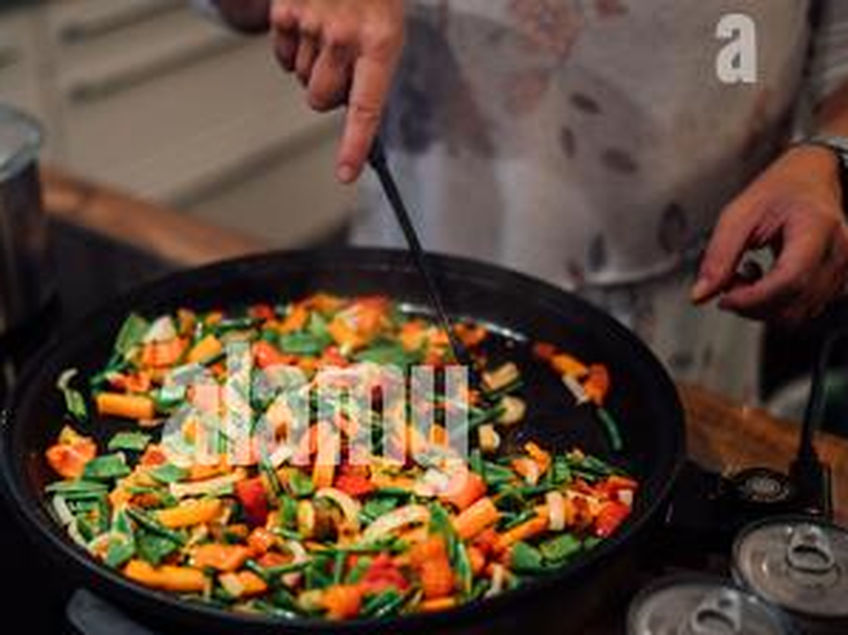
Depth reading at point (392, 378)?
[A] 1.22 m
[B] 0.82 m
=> [A]
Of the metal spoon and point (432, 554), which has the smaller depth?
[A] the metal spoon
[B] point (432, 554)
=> [B]
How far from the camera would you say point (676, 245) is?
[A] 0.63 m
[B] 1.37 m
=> [B]
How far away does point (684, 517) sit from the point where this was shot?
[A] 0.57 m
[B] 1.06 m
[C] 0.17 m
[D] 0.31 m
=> [B]
